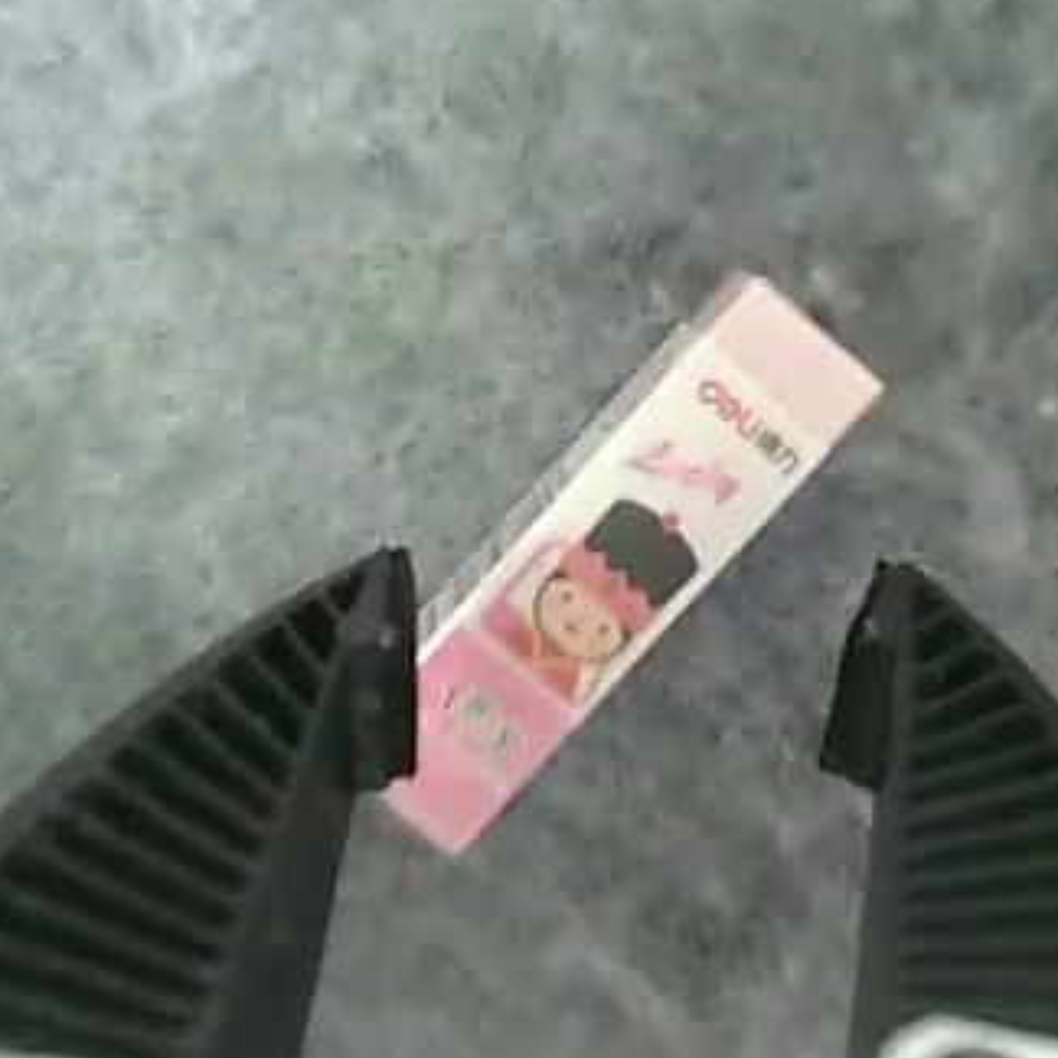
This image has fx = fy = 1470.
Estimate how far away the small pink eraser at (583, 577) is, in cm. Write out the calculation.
Actual size ≈ 5.8 cm
Endpoints: (382, 799), (815, 323)
Size in pixels = √((815 − 382)² + (799 − 323)²) = 643 px
Depth = focal length × actual size / size in pixels = 1470 × 5.8 / 643 = 13.3 cm
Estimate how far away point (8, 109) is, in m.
0.143
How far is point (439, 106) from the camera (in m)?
0.144
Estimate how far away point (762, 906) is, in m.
0.150
